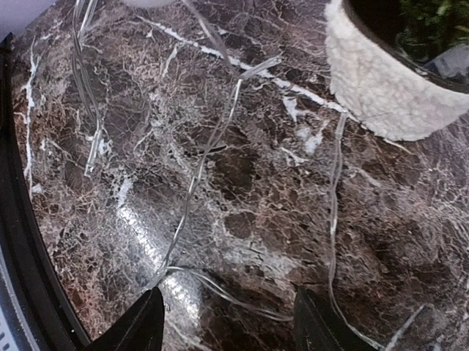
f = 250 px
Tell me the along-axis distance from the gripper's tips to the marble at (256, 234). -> ~4.6 cm
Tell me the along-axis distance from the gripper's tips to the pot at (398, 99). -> ~4.4 cm
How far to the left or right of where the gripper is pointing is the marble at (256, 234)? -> 1.5 cm to the right
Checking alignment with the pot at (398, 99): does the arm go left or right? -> Right
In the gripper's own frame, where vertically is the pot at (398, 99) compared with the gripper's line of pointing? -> 7.8 cm up
